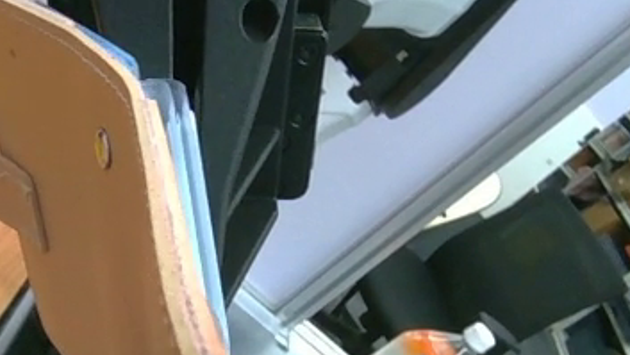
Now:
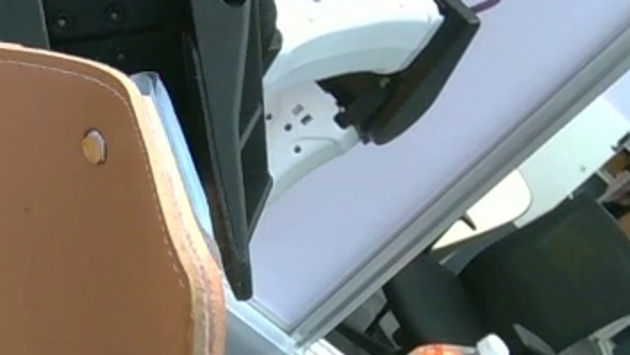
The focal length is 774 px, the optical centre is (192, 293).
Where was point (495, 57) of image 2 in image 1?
[496, 51]
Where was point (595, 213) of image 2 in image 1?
[561, 206]
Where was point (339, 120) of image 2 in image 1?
[354, 94]
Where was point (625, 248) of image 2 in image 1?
[588, 242]
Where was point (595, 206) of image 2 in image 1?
[562, 200]
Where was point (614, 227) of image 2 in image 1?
[580, 221]
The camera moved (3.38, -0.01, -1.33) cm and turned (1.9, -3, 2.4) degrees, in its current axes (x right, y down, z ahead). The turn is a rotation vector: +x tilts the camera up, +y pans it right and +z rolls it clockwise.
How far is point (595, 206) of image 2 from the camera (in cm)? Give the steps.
Match in image 1: (562, 200)
Lens distortion: small
Without the rotation = (562, 200) rotated by (-1.9, 3, -2.4) degrees = (608, 207)
Disparity in x = 608 − 595 = 13 px
Pixels from centre = 608 − 192 = 416 px
Depth = (focal length × move right − pixels from centre × move ahead) / disparity = (774 × 3.38 − 416 × (-1.33)) / 13 = (2616.12 − (-553.28)) / 13 = 3169.4 / 13 = 243.8 cm
